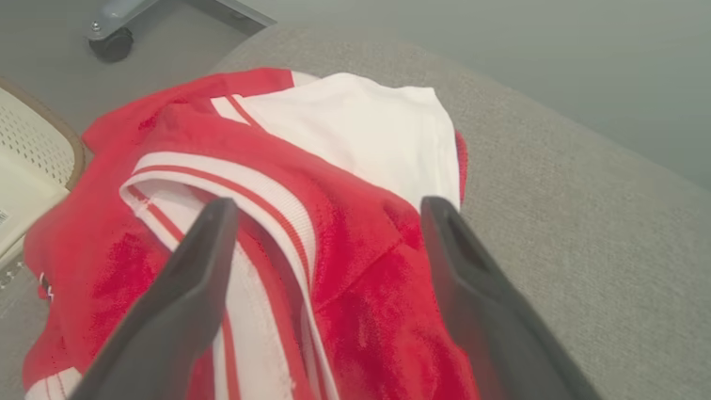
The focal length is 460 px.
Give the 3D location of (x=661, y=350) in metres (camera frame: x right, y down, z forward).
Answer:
(0.171, 0.084, 0.276)

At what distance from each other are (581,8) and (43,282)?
545 millimetres

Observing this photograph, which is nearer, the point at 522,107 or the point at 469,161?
the point at 469,161

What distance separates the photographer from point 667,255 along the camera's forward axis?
1.041 feet

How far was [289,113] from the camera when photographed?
0.214m

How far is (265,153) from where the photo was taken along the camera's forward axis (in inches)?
7.03

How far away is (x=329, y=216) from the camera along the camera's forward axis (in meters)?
0.162

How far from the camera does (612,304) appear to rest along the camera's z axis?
283mm

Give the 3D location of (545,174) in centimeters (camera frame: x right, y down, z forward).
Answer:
(13.0, -1.8, 32.7)

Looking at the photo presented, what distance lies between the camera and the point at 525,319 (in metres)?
0.078

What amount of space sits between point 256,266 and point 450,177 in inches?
4.56

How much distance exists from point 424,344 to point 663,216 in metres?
0.276

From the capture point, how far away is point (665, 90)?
541 mm

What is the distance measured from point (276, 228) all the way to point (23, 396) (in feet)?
0.478

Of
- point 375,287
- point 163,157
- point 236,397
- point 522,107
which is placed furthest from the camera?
point 522,107

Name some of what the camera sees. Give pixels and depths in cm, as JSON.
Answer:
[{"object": "garment", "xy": [384, 307], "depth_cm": 15.4}]

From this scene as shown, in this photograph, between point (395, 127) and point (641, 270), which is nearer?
point (395, 127)

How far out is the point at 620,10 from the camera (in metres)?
0.485
